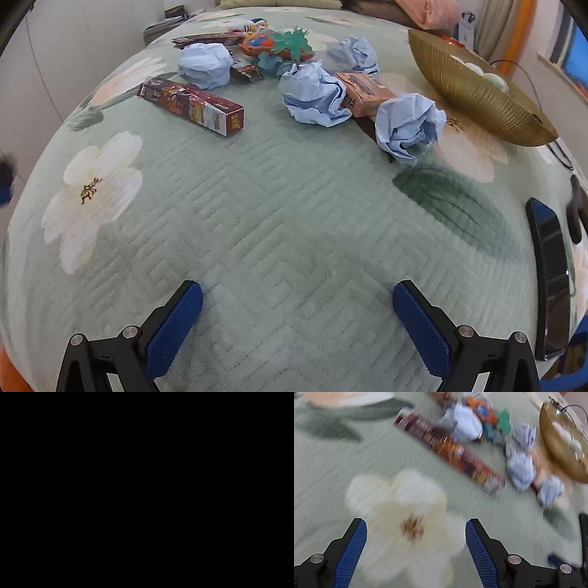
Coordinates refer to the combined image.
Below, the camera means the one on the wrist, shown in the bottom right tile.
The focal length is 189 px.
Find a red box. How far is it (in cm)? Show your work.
Pixel: (447, 448)
Opposite edges: (443, 460), (456, 442)
Size in the image = √((456 - 443)² + (460 - 442)²) = 22 px
Real size ≈ 2.9 cm
Depth = focal length × real size / size in the image = 189 × 2.9 / 22 = 24.9 cm
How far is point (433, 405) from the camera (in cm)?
31.0
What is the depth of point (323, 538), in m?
0.152
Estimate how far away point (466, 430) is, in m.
0.249
